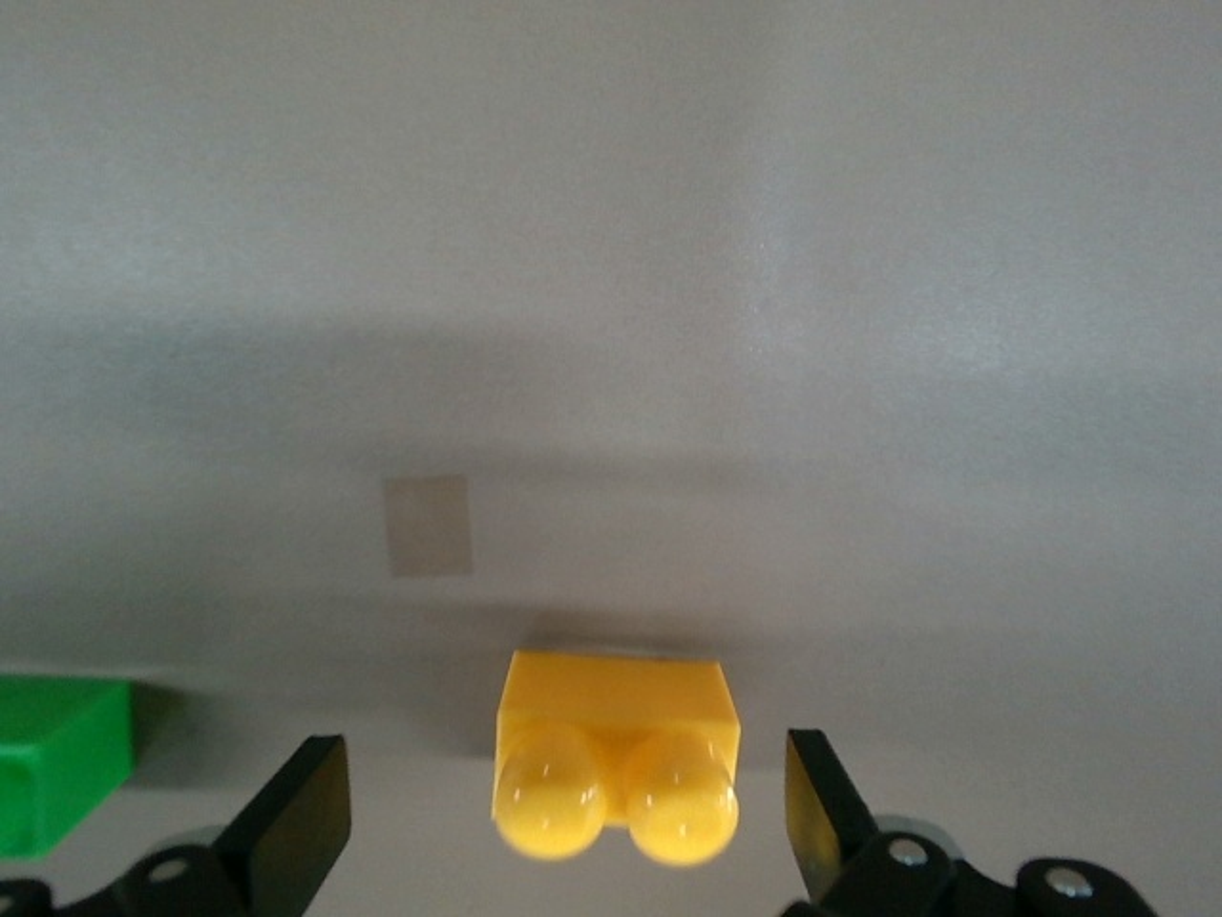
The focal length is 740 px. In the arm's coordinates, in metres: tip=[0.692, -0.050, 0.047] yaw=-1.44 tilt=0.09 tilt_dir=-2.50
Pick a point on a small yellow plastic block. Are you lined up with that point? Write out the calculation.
Small yellow plastic block: pixel (608, 740)
Where the gripper would land: (573, 640)
Error right in the picture ≈ 0.009 m
Error up in the picture ≈ -0.012 m
Picture right, in the arm's axes = (cos(yaw), sin(yaw)) = (cos(-1.44), sin(-1.44)) = (0.130, -0.991)
Picture up, in the arm's axes = (-sin(yaw), cos(yaw)) = (0.991, 0.130)
Move = error right × picture right + error up × picture up = 0.009 × (0.130, -0.991) + (-0.012) × (0.991, 0.130) = (-0.011, -0.010) m
Target = tip + move = (0.692, -0.050) + (-0.011, -0.010) = (0.681, -0.060) m
Length of the move = √((-0.011)² + (-0.010)²) = 0.015 m
Lined up (within 0.02 m)? 0.015 < 0.02, so yes
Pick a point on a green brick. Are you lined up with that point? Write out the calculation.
Green brick: pixel (65, 726)
Where the gripper would land: (573, 640)
Error right in the picture ≈ -0.134 m
Error up in the picture ≈ -0.009 m
Picture right, in the arm's axes = (cos(yaw), sin(yaw)) = (cos(-1.44), sin(-1.44)) = (0.130, -0.991)
Picture up, in the arm's axes = (-sin(yaw), cos(yaw)) = (0.991, 0.130)
Move = error right × picture right + error up × picture up = -0.134 × (0.130, -0.991) + (-0.009) × (0.991, 0.130) = (-0.026, 0.132) m
Target = tip + move = (0.692, -0.050) + (-0.026, 0.132) = (0.666, 0.082) m
Length of the move = √((-0.026)² + 0.132²) = 0.135 m
Lined up (within 0.02 m)? 0.135 ≥ 0.02, so no
